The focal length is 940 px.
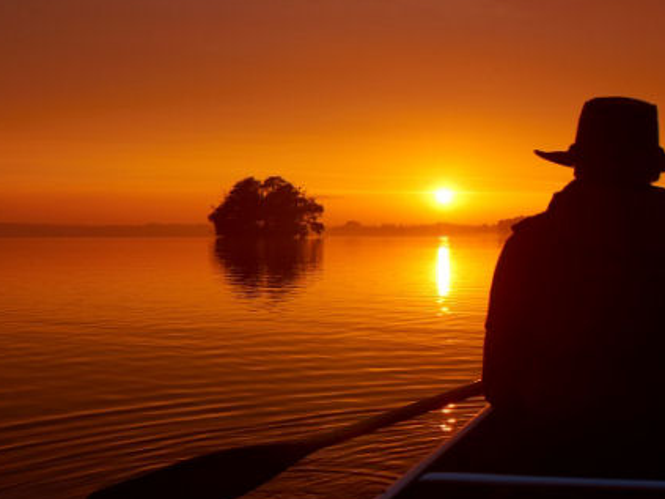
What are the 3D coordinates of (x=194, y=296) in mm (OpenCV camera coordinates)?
(-4816, 1664, 33888)

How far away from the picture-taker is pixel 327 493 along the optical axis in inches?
318

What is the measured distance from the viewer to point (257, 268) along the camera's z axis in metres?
59.9

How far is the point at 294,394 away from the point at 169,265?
183ft

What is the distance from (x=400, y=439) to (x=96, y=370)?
727 centimetres

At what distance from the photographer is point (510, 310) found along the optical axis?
4.58 meters

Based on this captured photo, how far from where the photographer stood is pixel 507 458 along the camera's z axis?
5791 millimetres

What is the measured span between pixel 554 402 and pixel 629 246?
0.89 meters

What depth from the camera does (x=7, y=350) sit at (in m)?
18.8

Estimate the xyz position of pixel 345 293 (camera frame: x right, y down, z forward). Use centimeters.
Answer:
(51, 165, 3531)

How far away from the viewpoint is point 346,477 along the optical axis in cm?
859

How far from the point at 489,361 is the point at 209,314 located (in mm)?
22040

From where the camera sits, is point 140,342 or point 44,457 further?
point 140,342

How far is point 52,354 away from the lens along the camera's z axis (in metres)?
17.9

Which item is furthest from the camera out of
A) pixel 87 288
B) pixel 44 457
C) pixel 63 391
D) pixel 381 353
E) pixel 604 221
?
pixel 87 288

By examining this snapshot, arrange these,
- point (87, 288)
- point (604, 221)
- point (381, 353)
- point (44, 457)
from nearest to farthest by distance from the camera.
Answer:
point (604, 221) < point (44, 457) < point (381, 353) < point (87, 288)

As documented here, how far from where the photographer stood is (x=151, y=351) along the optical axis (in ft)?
59.6

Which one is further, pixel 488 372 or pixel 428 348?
pixel 428 348

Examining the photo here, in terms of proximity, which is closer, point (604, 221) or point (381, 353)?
point (604, 221)

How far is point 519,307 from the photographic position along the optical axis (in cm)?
454

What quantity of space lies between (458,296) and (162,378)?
20.8 m

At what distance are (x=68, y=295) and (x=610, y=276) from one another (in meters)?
32.6

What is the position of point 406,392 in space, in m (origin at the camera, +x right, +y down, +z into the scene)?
(1.08, 2.07, 13.52)
